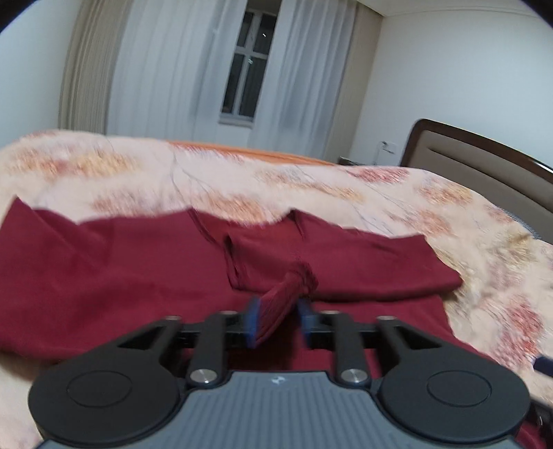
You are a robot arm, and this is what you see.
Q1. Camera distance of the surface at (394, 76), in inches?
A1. 83.6 in

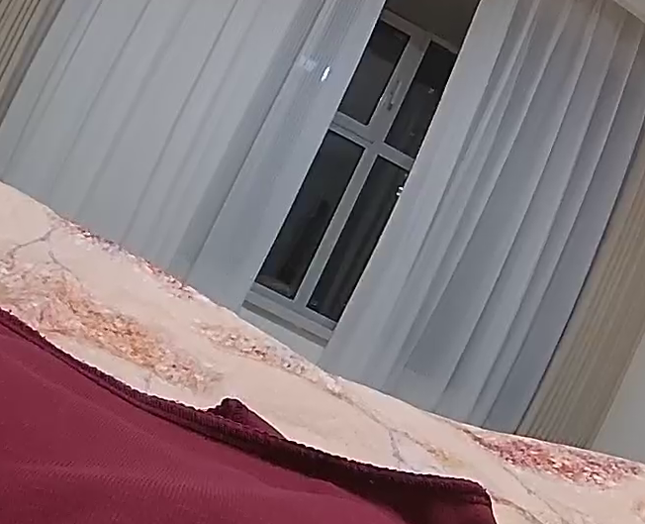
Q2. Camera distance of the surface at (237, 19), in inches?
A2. 110.3 in

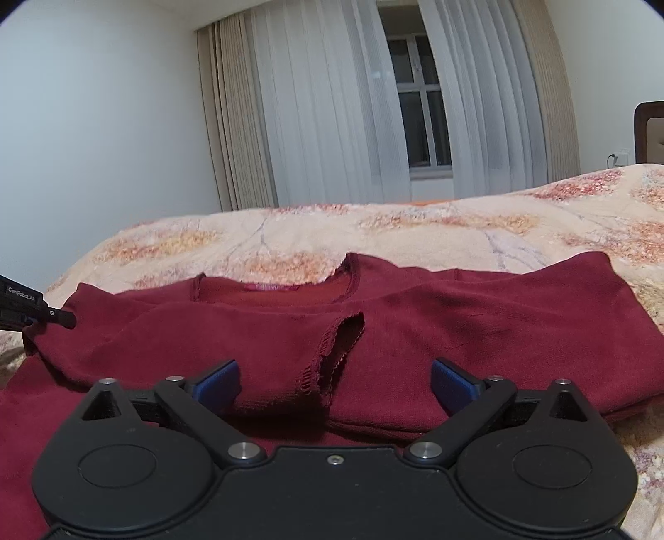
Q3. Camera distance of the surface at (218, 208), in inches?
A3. 102.8 in

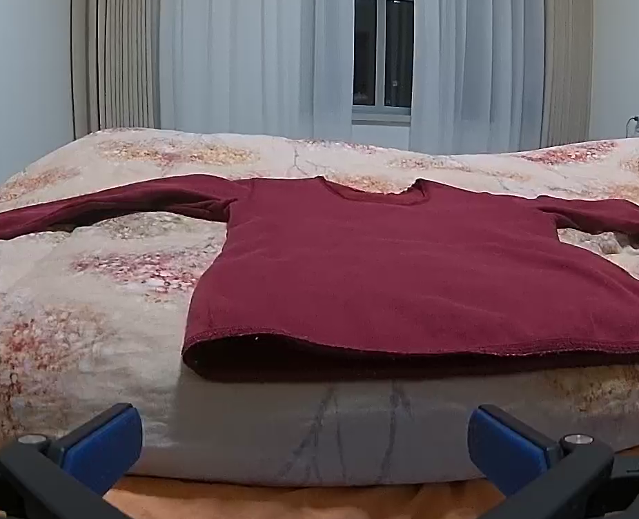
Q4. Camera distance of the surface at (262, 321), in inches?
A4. 11.9 in

